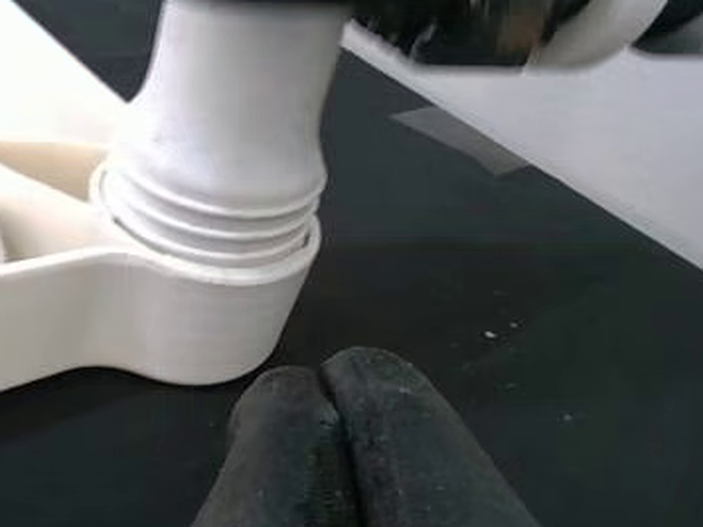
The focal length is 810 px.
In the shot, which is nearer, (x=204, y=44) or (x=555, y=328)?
(x=204, y=44)

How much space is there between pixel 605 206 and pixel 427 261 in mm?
133

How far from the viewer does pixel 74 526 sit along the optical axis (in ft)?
0.538

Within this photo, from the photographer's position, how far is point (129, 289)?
0.572 feet

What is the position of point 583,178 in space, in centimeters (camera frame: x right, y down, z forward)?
(10.6, -3.8, 38.9)

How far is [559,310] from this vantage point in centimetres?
29.4

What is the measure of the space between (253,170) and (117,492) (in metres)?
0.077

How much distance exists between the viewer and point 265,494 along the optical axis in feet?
0.225

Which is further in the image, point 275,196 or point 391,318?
point 391,318

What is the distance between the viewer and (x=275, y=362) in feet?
0.722

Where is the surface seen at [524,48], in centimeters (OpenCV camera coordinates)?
(3.2, -4.0, 15.6)

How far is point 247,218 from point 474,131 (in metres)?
0.247

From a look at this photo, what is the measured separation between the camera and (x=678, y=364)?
0.962 feet

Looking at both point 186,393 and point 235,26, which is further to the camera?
point 186,393

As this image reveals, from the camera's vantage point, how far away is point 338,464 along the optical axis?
0.241 ft

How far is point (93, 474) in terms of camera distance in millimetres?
175

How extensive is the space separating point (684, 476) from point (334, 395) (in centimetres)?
19.1

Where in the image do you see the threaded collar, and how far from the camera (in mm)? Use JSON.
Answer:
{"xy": [212, 210], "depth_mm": 166}
